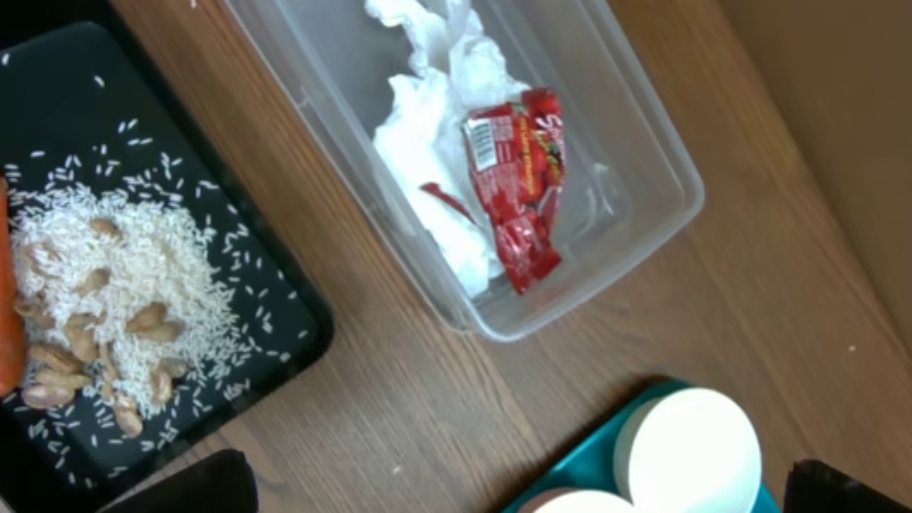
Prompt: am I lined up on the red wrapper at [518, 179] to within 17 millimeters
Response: no

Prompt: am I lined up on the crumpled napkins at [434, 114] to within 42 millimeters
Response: no

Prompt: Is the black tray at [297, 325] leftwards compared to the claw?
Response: yes

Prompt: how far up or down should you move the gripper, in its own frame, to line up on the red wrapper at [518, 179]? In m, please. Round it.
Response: 0.03 meters down

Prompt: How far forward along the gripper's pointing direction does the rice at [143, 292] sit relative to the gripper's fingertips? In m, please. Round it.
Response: 0.22 meters

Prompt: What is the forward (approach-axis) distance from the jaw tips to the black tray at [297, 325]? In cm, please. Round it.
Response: 25 centimeters

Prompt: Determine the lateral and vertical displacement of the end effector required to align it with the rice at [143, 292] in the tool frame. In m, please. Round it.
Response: 0.23 meters left and 0.08 meters down

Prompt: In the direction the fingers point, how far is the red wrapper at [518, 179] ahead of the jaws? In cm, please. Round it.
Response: 32 centimeters

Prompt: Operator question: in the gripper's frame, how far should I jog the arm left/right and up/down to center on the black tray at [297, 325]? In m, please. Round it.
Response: 0.15 meters left and 0.12 meters down

